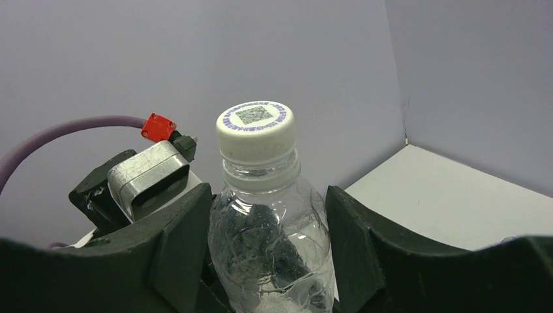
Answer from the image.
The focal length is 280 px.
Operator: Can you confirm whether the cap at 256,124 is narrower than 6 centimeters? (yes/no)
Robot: yes
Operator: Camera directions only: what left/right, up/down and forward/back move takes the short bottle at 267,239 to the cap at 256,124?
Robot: 0.4 centimeters to the left, 4.7 centimeters up, 1.7 centimeters back
